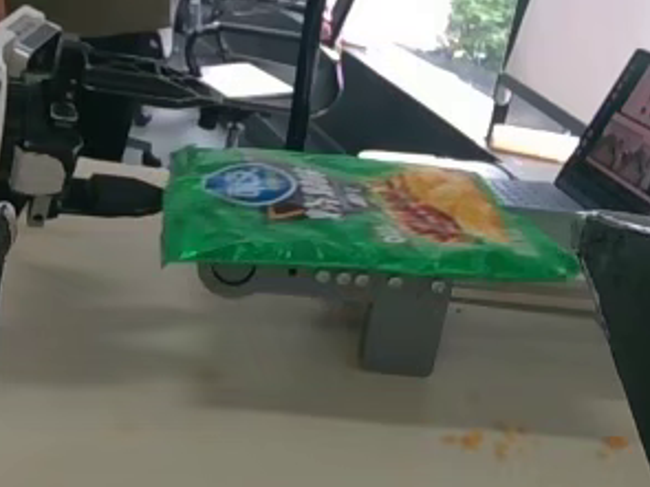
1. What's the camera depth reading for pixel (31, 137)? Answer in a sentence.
It's 410 millimeters away.
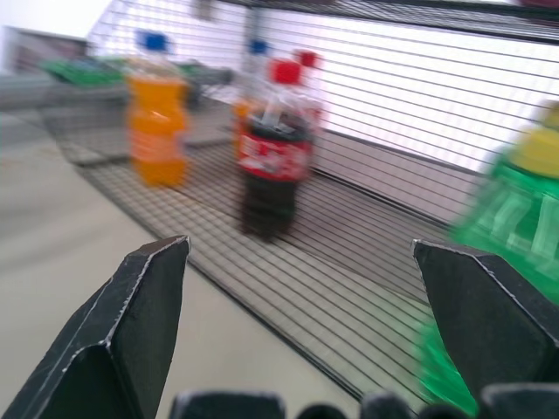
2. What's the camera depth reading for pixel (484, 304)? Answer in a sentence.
It's 72 millimeters away.
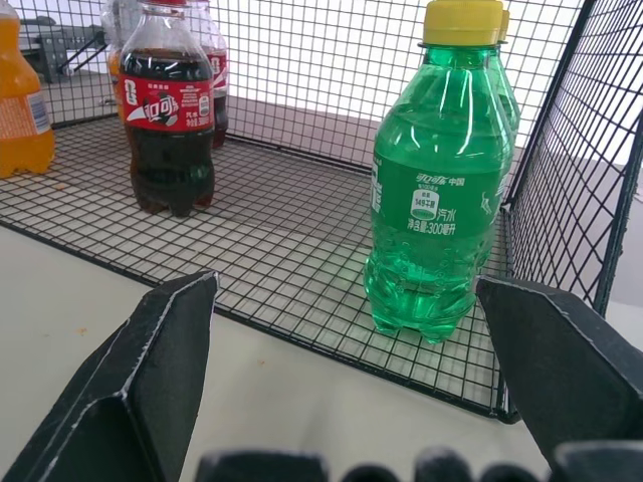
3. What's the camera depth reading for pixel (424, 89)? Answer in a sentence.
It's 171 millimeters away.
